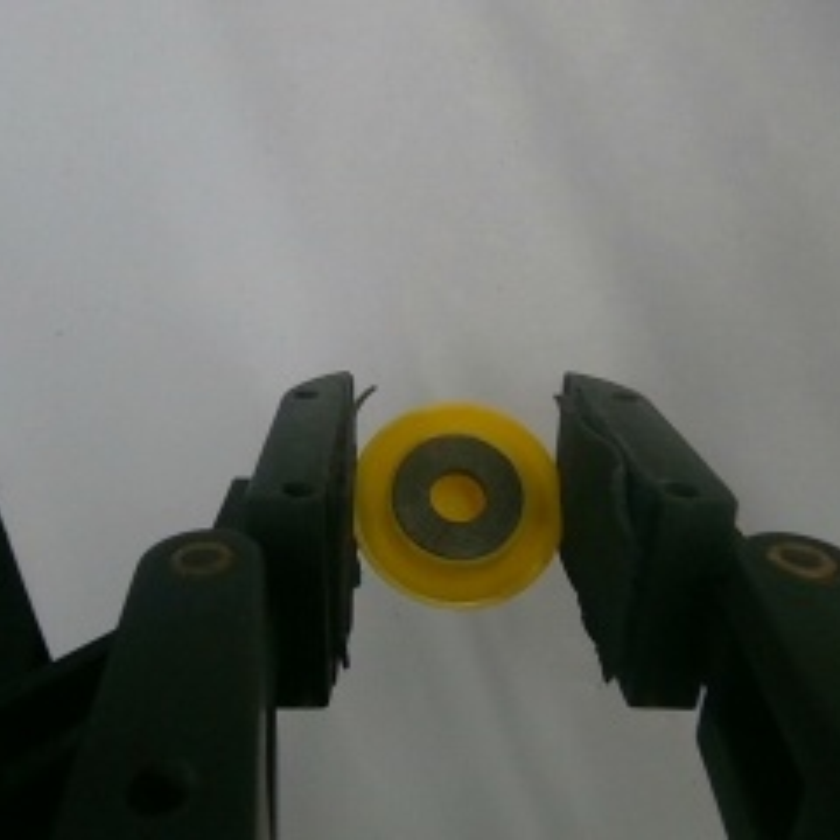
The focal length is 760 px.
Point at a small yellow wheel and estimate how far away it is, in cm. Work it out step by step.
Location: (456, 477)
Opposite edges: (456, 404), (456, 607)
Span in the image = 607 - 404 = 203 px
Actual span ≈ 2.4 cm
Distance = focal length · actual span / span in the image = 760 · 2.4 / 203 = 9.0 cm
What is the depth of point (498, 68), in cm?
15.9
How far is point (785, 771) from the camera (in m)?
0.057
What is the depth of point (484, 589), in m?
0.091
